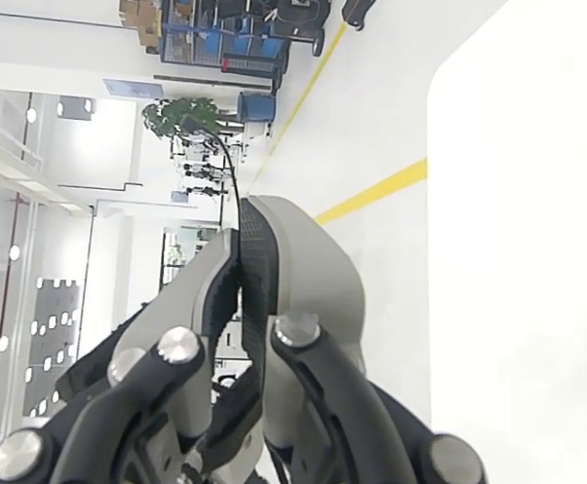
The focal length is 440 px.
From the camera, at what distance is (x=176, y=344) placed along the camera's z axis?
8.5 centimetres

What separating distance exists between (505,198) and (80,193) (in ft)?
27.39

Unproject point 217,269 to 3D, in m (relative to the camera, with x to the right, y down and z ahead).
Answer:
(-0.020, 0.007, 0.109)

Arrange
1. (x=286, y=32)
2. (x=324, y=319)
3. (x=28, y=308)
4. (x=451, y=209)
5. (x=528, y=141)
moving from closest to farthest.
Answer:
1. (x=324, y=319)
2. (x=528, y=141)
3. (x=451, y=209)
4. (x=286, y=32)
5. (x=28, y=308)

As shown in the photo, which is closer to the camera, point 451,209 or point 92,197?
point 451,209

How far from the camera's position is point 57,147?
7.32 metres

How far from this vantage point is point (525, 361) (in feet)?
1.67

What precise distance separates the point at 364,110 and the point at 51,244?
7.02 meters

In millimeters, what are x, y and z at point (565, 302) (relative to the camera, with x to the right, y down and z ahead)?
(257, 57, 465)

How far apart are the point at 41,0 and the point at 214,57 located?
6.304 feet

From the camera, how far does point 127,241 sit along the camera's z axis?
308.33 inches

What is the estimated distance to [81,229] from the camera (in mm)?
7791

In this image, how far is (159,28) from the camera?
4.35m

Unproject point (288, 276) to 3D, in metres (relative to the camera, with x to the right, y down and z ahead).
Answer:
(-0.002, 0.008, 0.104)

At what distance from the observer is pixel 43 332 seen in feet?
24.22

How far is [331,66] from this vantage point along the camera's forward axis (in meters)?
3.55

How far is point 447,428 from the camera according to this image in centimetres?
62.8

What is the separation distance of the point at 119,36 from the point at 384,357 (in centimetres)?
434.7

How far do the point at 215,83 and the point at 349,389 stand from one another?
5.46 metres

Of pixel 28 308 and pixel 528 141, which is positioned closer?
pixel 528 141

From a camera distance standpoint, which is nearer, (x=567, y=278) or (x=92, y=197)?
(x=567, y=278)

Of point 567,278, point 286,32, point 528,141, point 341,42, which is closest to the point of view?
point 567,278

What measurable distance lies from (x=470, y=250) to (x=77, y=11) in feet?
16.86
